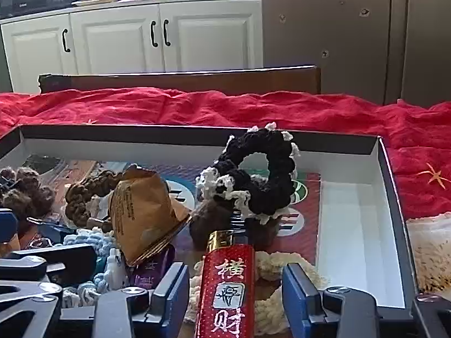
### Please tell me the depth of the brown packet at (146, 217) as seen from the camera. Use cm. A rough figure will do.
21cm

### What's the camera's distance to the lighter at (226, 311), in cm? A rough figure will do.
16cm

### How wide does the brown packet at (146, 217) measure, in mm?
39mm

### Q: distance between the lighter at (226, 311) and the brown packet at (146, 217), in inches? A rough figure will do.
3in

